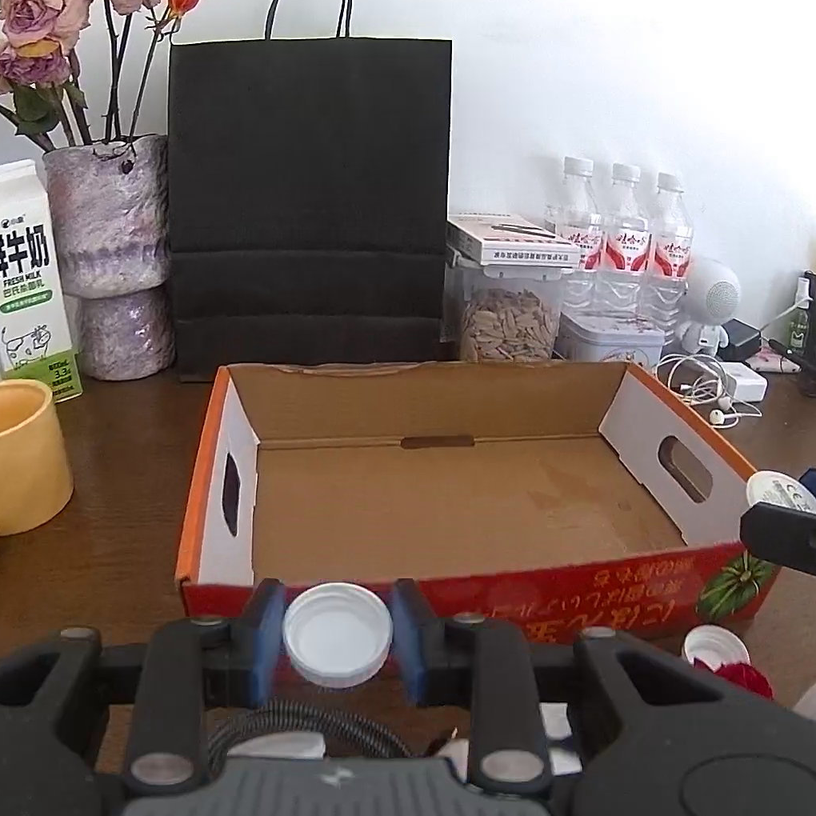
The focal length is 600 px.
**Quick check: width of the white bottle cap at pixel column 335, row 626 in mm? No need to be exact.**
approx. 22 millimeters

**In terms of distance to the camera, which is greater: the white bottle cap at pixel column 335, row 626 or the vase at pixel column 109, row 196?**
the vase

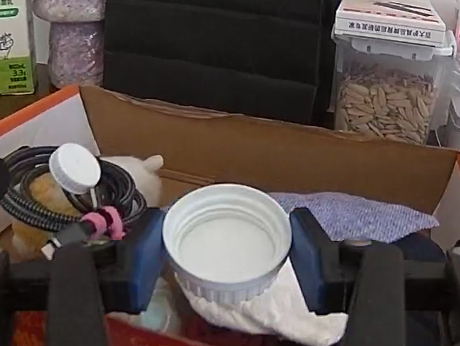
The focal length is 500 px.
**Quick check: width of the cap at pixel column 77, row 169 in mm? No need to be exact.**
approx. 28 millimeters

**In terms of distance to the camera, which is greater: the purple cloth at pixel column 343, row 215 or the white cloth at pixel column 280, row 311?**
the purple cloth

